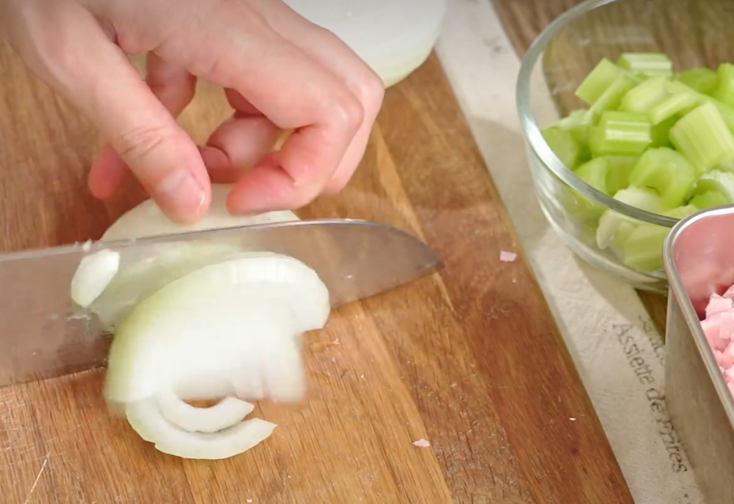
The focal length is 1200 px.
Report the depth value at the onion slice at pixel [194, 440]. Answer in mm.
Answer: About 393 millimetres
